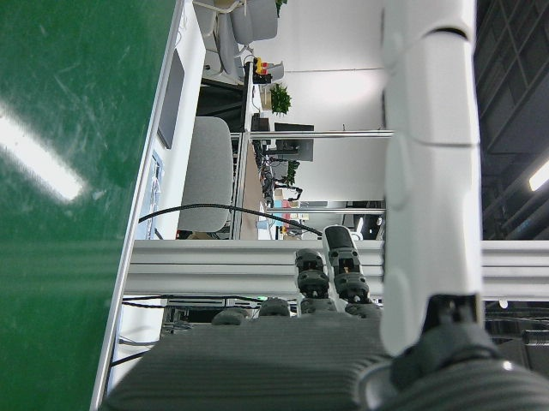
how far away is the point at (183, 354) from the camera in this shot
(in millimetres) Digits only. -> 84
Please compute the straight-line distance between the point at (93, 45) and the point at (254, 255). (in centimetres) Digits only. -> 26.2
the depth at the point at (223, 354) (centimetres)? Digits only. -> 8.4
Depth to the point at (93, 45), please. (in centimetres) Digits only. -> 26.8
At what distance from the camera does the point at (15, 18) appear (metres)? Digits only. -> 0.193
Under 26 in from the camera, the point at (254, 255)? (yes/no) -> Yes.
